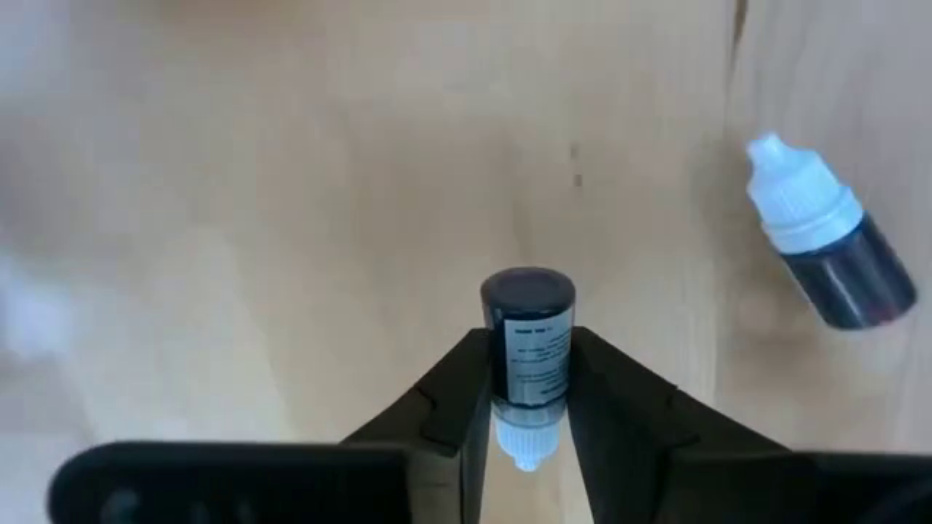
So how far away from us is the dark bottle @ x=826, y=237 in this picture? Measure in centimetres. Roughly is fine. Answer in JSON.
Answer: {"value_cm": 10}
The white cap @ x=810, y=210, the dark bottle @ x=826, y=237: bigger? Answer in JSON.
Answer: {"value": "dark bottle"}
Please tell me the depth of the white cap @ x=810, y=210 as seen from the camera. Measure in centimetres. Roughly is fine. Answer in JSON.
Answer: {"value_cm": 10}
